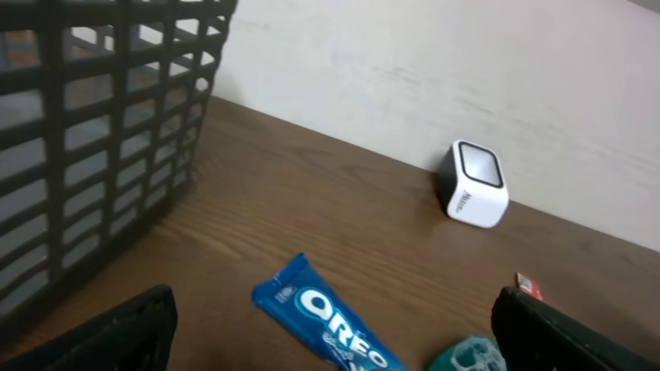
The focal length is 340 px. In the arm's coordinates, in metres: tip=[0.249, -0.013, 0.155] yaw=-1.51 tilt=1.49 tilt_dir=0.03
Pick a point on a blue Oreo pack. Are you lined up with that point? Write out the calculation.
Blue Oreo pack: pixel (296, 298)
Going straight down, the gripper lands: below the image
Gap right in the image ≈ 0.019 m
Gap up in the image ≈ 0.121 m
Image right, in the arm's axes = (cos(yaw), sin(yaw)) = (cos(-1.51), sin(-1.51)) = (0.061, -0.998)
Image up, in the arm's axes = (-sin(yaw), cos(yaw)) = (0.998, 0.061)
Move = gap right * image right + gap up * image up = 0.019 * (0.061, -0.998) + 0.121 * (0.998, 0.061) = (0.122, -0.012) m
New position = tip + move = (0.249, -0.013) + (0.122, -0.012) = (0.371, -0.025) m
Length of the move = sqrt(0.122^2 + (-0.012)^2) = 0.123 m
Lined up (within 0.02 m)? 0.123 >= 0.02, so no
